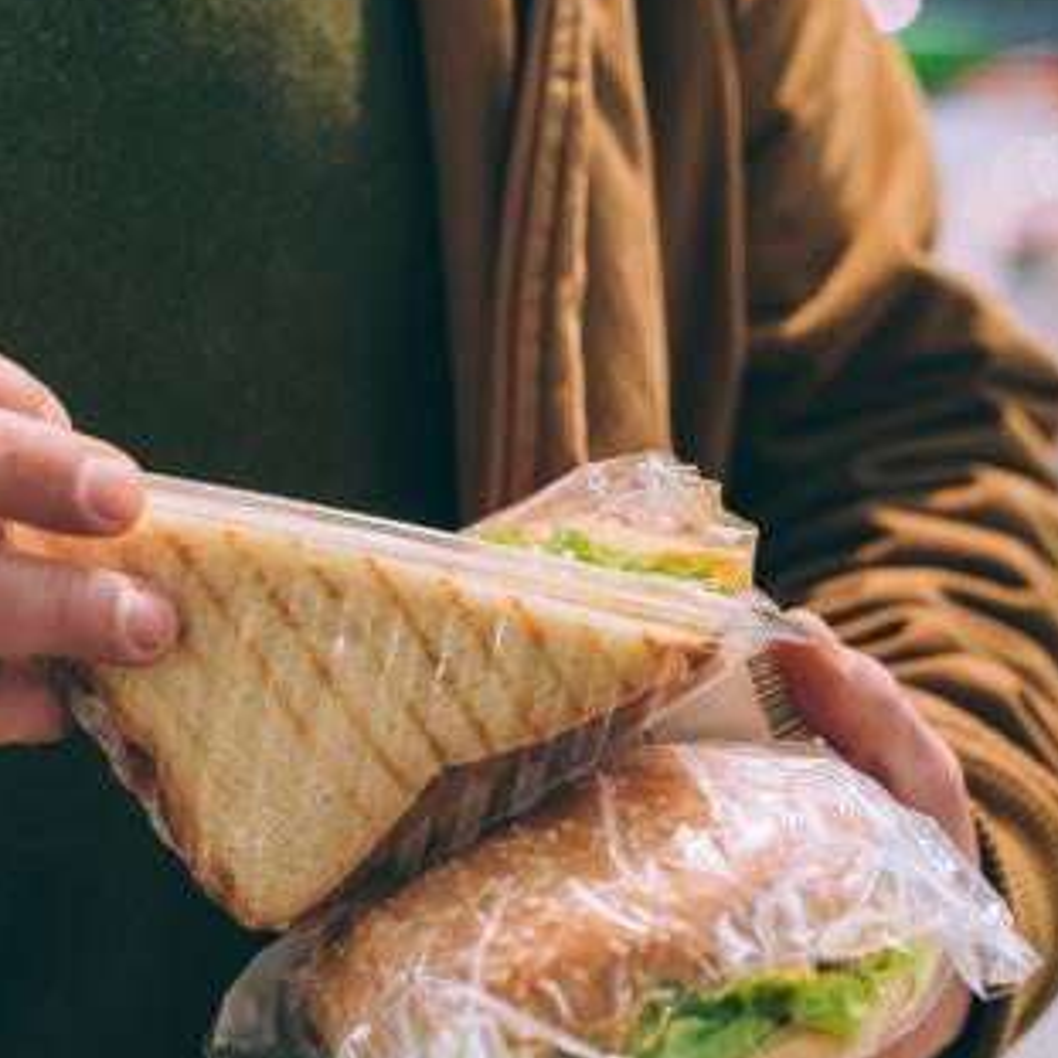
depth of the toasted bread slice @ [338, 695]
(in mm)

Estimated at 601 mm.

Find the depth of the clear plastic wrapper @ [620, 971]. (in mm)

Roughly 600 mm.

Estimate how far from the lens point [1046, 899] is. (in mm)

Looks like 701 mm.

Which is the more distant of point [546, 828] and point [763, 386]?

It would be point [763, 386].

